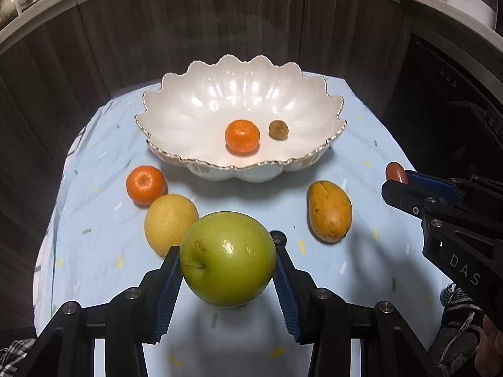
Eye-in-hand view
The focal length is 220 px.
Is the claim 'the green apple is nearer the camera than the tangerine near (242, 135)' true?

yes

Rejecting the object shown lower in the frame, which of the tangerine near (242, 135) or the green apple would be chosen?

the tangerine

